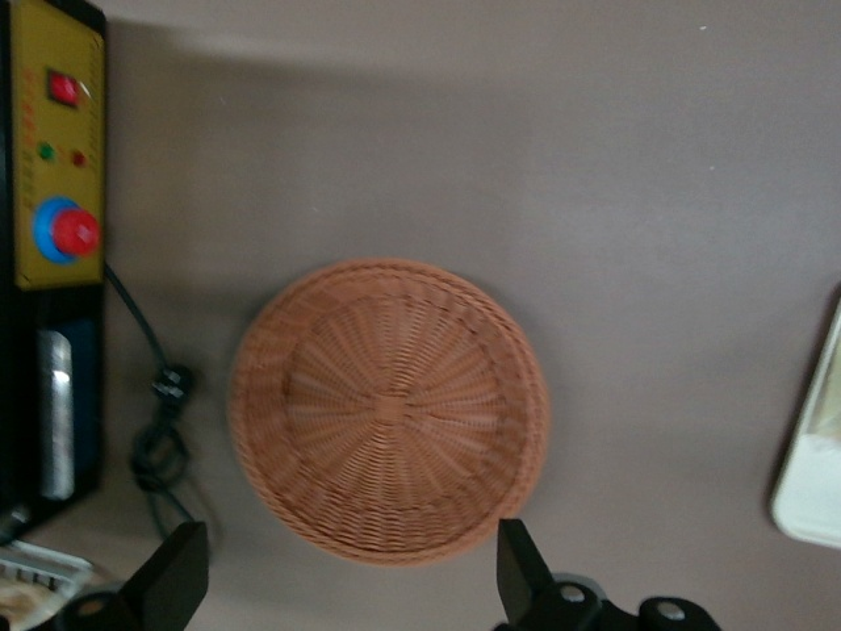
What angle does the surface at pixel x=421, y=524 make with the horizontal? About 49°.
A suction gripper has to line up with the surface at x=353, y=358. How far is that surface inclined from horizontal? About 0°.
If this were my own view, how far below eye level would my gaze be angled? About 81°.
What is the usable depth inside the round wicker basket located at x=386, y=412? About 5 cm.
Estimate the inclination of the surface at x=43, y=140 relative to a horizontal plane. About 88°.
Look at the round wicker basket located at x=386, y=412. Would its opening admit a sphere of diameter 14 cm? Yep.
